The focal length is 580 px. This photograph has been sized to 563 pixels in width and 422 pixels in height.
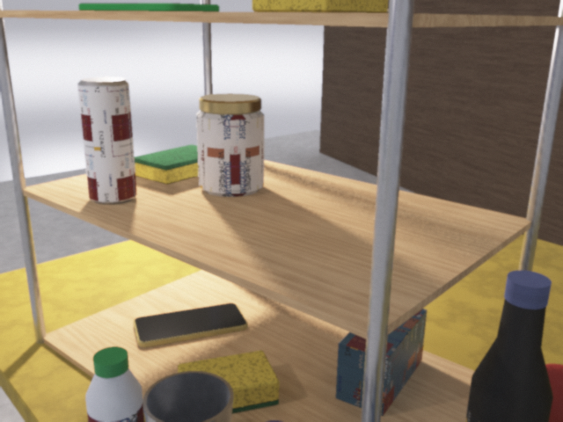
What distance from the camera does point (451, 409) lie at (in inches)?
24.73

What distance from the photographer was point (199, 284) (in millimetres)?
911

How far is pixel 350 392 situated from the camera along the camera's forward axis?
62.9 centimetres

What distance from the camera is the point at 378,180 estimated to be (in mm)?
350

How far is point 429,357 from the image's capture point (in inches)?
28.48

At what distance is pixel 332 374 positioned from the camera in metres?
0.686

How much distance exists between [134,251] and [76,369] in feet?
1.226

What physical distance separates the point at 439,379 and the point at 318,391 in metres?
0.147

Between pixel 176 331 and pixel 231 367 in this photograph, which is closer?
pixel 231 367

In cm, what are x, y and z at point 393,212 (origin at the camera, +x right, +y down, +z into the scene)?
(6.9, 0.1, 35.3)

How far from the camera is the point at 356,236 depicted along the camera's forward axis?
557mm

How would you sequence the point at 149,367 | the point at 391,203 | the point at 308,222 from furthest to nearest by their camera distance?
the point at 149,367
the point at 308,222
the point at 391,203

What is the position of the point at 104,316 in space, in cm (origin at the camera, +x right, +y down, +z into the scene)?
(-24.9, 14.8, 81.2)

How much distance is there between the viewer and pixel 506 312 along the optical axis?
42.8cm

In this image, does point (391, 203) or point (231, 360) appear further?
point (231, 360)

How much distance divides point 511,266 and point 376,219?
0.742 m

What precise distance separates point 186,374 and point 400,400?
0.863ft
